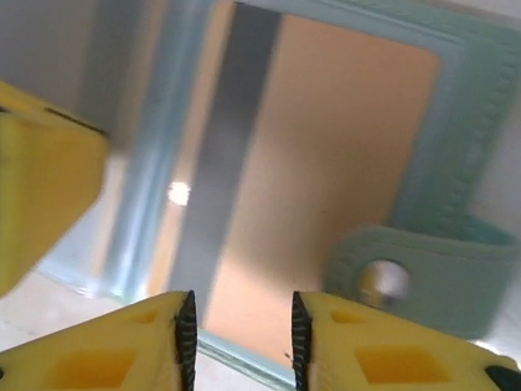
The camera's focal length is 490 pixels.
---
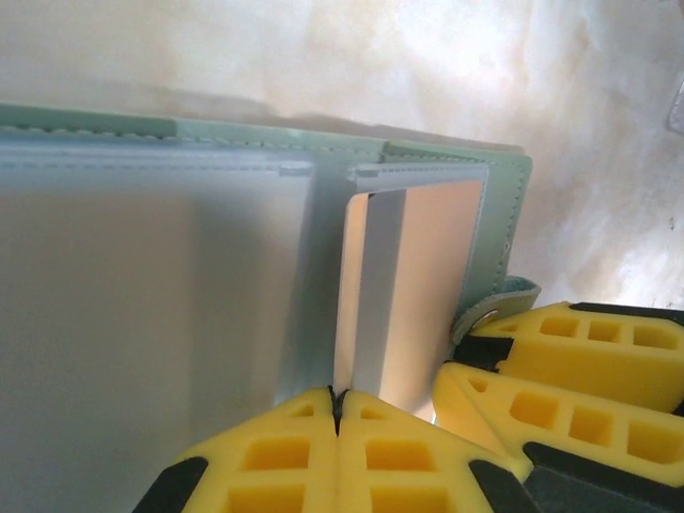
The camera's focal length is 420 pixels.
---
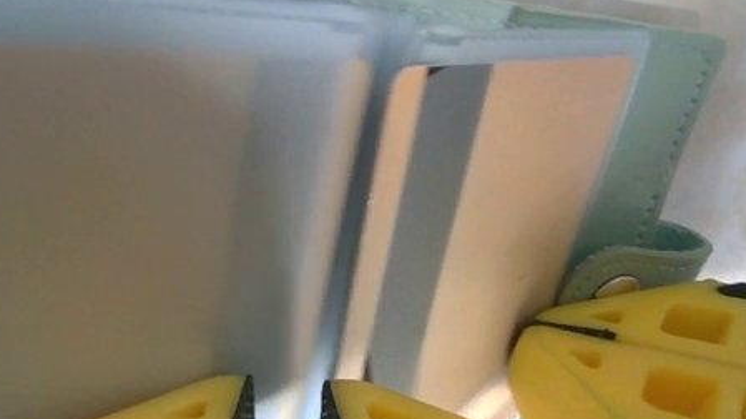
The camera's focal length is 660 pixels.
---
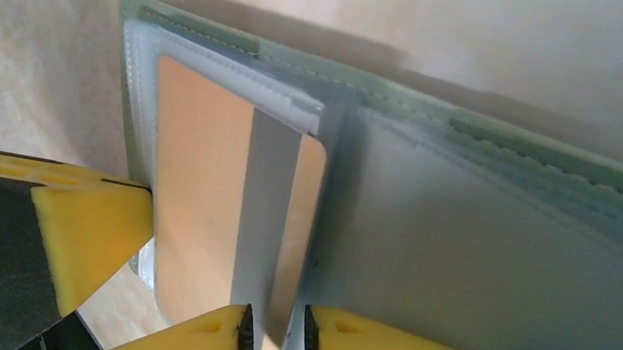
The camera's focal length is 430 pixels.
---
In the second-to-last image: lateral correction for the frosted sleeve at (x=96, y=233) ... left by 22 millimetres
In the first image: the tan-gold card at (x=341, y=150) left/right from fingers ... right by 24 millimetres
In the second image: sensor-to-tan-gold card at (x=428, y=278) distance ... 115 millimetres
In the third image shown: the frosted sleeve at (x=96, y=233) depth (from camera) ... 74 millimetres
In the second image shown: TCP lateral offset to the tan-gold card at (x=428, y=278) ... right by 24 millimetres
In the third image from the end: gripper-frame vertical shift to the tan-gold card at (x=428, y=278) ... up by 17 millimetres
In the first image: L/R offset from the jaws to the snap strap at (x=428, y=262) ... right by 42 millimetres
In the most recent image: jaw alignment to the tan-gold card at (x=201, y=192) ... left by 19 millimetres; up by 20 millimetres
